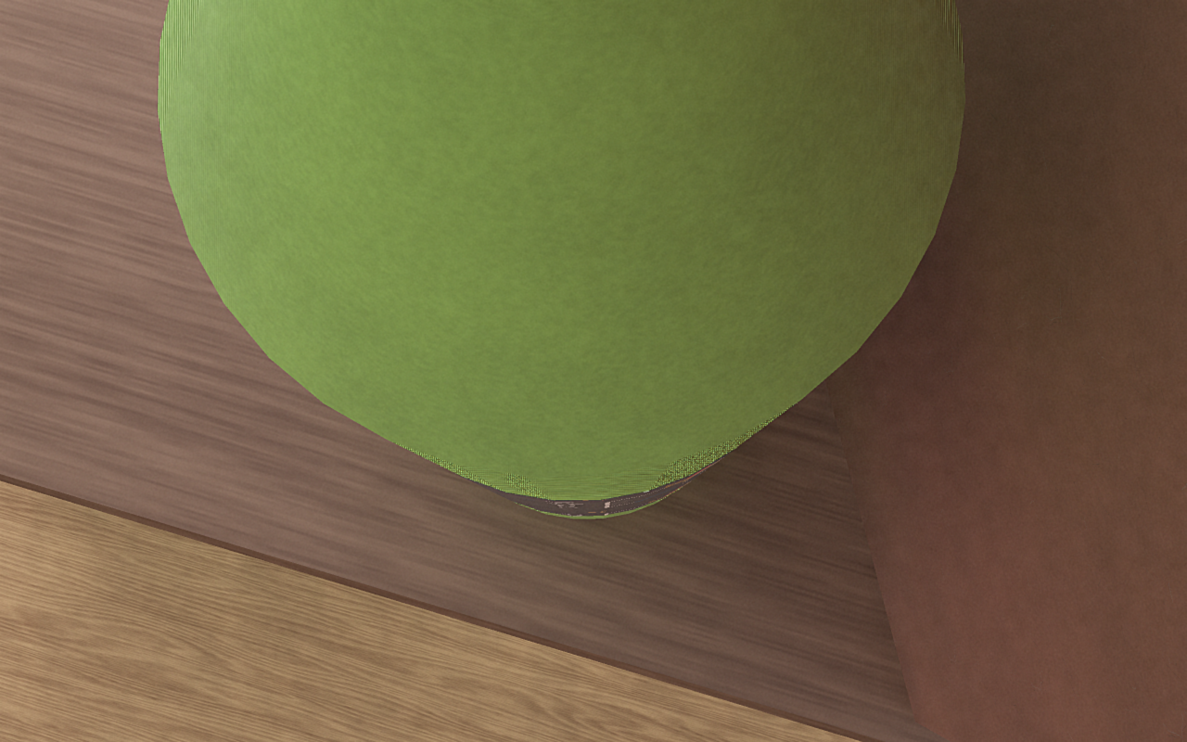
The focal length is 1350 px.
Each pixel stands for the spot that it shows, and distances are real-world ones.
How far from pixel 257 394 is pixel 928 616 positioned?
0.622 feet

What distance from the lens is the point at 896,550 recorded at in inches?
13.28

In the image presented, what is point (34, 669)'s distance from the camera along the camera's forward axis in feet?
3.432

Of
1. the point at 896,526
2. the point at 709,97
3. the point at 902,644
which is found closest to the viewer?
the point at 709,97

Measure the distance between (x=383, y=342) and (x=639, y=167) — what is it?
0.035 m

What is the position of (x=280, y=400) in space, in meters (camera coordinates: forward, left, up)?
(0.377, 0.087, -0.008)

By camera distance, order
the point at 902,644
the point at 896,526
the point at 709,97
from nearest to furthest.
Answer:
1. the point at 709,97
2. the point at 896,526
3. the point at 902,644

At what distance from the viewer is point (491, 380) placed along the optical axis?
0.128 metres

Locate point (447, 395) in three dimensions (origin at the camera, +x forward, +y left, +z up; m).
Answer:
(0.132, 0.014, -0.002)

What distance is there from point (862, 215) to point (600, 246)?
3.0 centimetres

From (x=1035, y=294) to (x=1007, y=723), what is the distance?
0.111m

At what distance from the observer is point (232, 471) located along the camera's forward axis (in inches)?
14.75

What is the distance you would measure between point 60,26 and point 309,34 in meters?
0.325

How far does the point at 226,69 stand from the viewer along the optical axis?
0.397 feet

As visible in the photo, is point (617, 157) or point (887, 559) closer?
point (617, 157)

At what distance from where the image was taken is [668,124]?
103mm

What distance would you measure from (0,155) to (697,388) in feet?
1.042

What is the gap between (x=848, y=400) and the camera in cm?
35.1

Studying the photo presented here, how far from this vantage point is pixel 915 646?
341mm

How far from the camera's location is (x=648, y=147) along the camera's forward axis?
0.104 m

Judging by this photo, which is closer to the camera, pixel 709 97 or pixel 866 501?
pixel 709 97

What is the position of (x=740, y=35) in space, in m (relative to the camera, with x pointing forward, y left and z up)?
(0.101, -0.011, 0.025)
